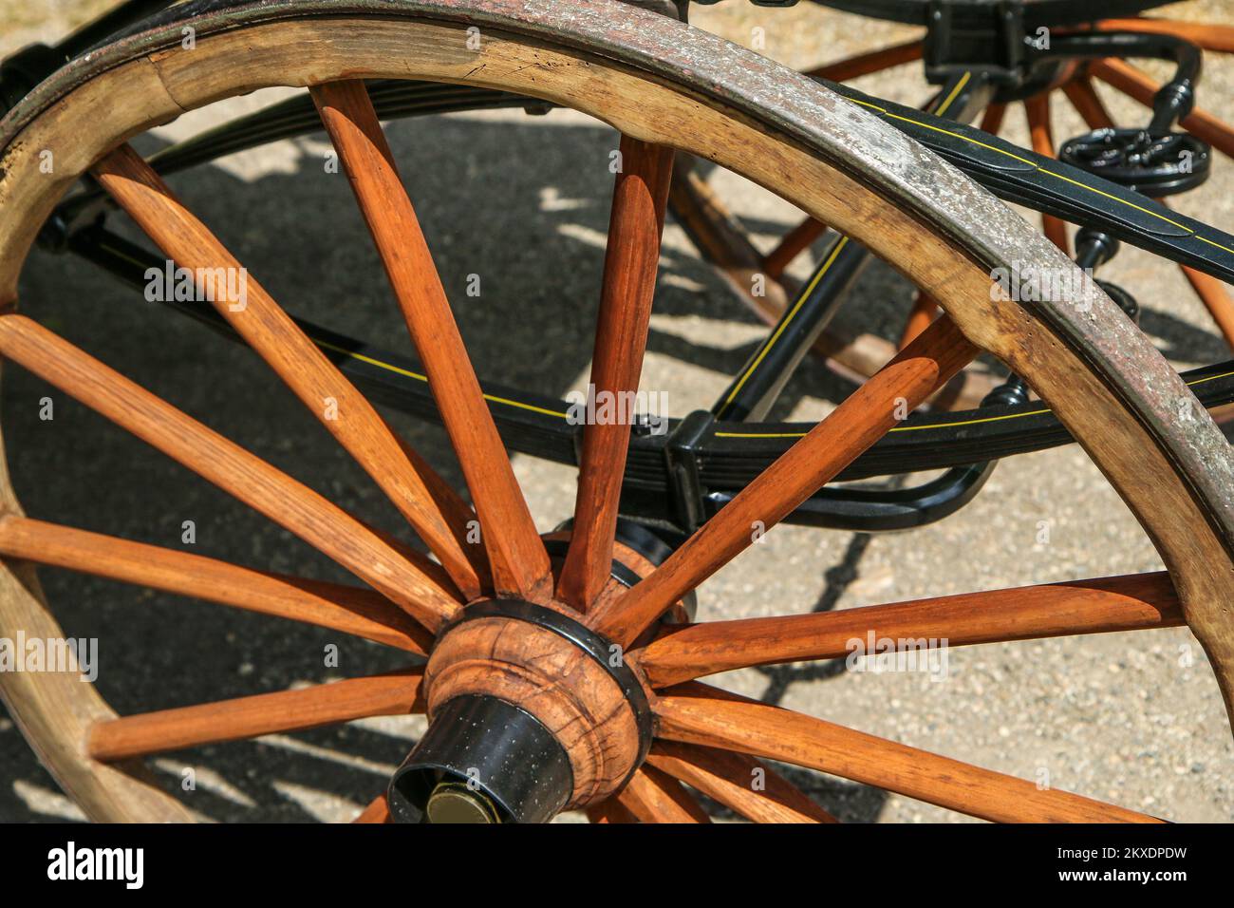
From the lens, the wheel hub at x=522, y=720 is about 1421 mm away.
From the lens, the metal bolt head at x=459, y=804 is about 1401 mm away.
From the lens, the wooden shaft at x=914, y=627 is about 1341 mm away.
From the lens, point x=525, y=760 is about 1412 mm away.
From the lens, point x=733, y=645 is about 1405 mm away.
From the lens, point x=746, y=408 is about 1628 mm away.
